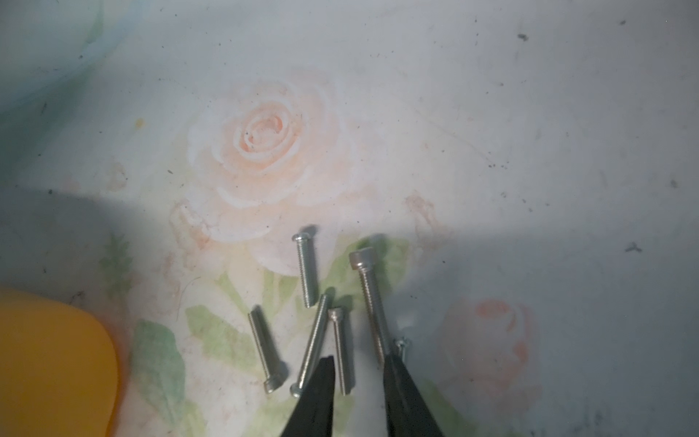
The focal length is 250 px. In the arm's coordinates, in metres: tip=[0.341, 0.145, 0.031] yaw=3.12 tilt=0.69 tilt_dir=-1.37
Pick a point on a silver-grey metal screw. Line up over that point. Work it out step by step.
Silver-grey metal screw: pixel (263, 340)
Going straight down, the gripper lands at: (362, 353)
Error right in the picture ≈ -0.048 m
Error up in the picture ≈ 0.003 m
Picture right, in the arm's axes = (cos(yaw), sin(yaw)) = (cos(3.12), sin(3.12)) = (-1.000, 0.022)
Picture up, in the arm's axes = (-sin(yaw), cos(yaw)) = (-0.022, -1.000)
Move = error right × picture right + error up × picture up = -0.048 × (-1.000, 0.022) + 0.003 × (-0.022, -1.000) = (0.048, -0.004) m
Goal = tip + move = (0.341, 0.145) + (0.048, -0.004) = (0.389, 0.141) m
Distance to move = √(0.048² + (-0.004)²) = 0.048 m
Already lined up (within 0.02 m)? 0.048 ≥ 0.02, so no
